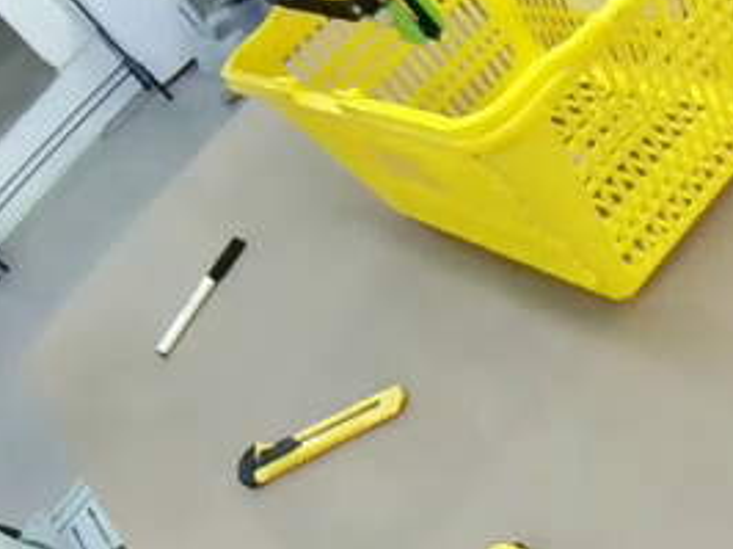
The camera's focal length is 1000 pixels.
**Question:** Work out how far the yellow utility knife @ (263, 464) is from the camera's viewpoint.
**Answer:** roughly 0.709 m

